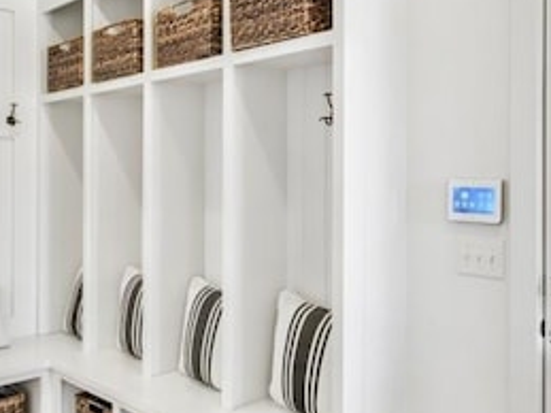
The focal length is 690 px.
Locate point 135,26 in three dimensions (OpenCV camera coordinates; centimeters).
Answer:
(-59, -76, 292)

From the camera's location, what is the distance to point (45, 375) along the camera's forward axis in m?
3.21

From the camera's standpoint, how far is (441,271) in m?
2.14

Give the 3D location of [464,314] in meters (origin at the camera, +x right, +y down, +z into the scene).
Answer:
(0.59, 0.33, 2.08)

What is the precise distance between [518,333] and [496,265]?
20cm

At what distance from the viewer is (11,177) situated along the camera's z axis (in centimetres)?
361

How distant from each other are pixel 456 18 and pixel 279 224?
1021 millimetres

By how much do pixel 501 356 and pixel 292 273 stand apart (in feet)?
3.00

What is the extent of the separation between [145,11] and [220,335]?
4.37 feet

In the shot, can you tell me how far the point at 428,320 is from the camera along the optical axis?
7.17 ft

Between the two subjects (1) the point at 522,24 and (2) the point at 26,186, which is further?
(2) the point at 26,186

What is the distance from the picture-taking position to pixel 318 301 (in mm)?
2559

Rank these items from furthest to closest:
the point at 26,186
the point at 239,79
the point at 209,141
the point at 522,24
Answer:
the point at 26,186 > the point at 209,141 > the point at 239,79 > the point at 522,24

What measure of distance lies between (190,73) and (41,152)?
1.41m

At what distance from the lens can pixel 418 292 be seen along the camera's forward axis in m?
2.20

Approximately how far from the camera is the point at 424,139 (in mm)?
2171

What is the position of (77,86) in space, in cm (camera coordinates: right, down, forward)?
(-94, -58, 335)

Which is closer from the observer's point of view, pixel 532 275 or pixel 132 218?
pixel 532 275

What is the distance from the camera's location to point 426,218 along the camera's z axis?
218cm

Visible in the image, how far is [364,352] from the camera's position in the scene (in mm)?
2104

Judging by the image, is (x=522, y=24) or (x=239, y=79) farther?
(x=239, y=79)

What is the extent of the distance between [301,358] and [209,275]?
79 centimetres

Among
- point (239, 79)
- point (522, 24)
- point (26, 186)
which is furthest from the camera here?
point (26, 186)
